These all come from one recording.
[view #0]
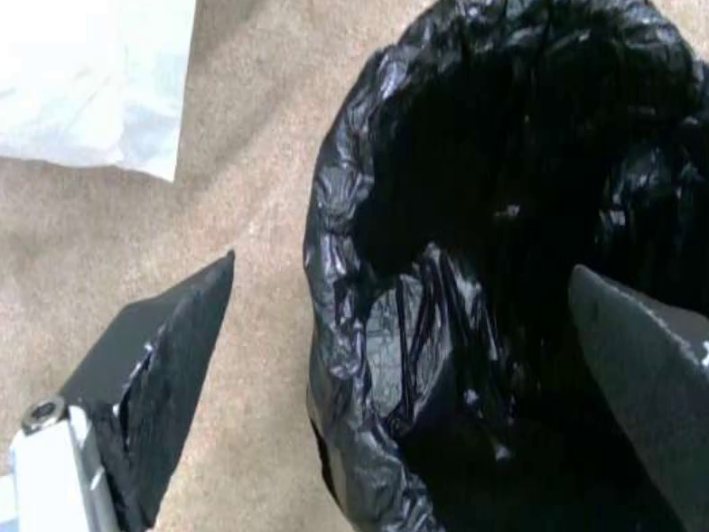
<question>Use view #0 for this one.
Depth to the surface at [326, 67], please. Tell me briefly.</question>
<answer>Roughly 21.0 inches.</answer>
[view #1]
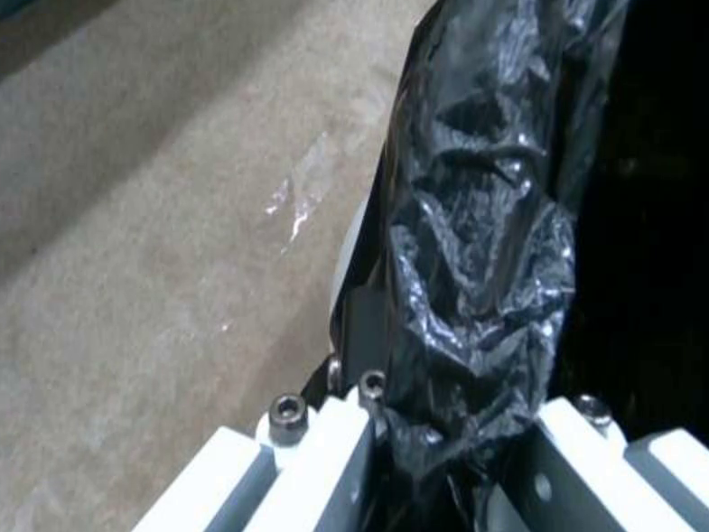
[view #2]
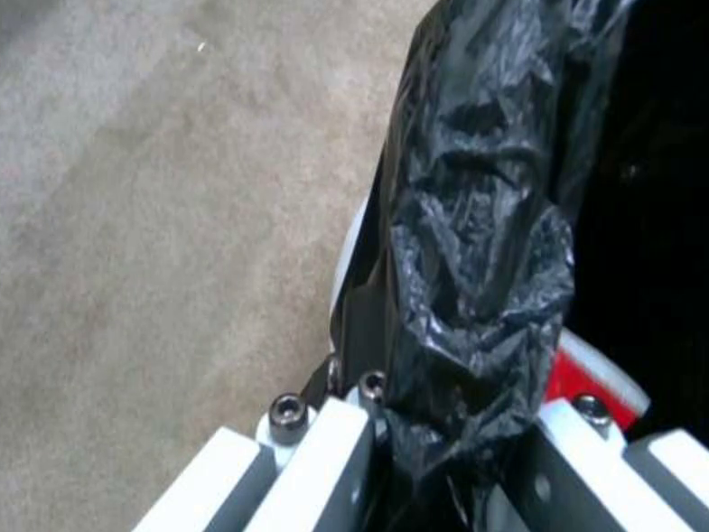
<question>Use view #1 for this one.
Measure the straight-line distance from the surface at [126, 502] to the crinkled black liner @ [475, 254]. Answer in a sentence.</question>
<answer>They're about 16.5 inches apart.</answer>
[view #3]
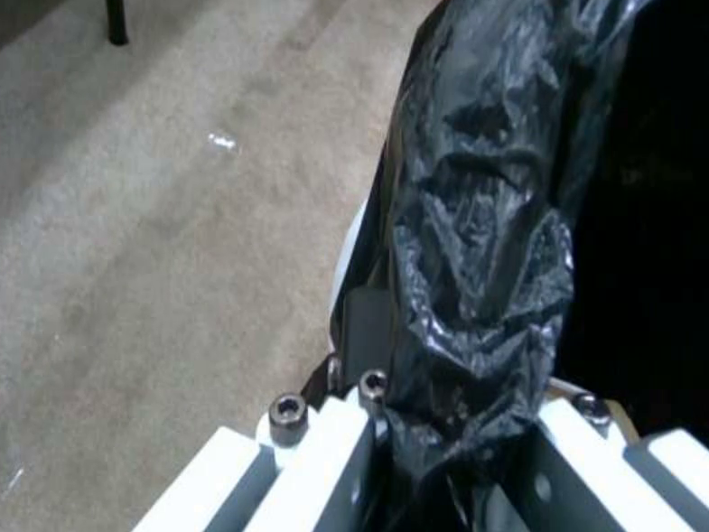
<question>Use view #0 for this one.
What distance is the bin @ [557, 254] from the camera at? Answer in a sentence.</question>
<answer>That's 15.0 inches.</answer>
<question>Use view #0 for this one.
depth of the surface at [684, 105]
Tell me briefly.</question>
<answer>Looks like 10.1 inches.</answer>
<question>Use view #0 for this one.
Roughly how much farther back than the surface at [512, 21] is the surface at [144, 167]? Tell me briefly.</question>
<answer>5.3 inches farther.</answer>
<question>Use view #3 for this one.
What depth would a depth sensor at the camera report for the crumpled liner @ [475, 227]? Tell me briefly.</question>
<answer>Somewhere near 3.3 inches.</answer>
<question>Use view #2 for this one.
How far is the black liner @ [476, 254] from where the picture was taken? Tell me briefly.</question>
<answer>Roughly 3.3 inches from the viewpoint.</answer>
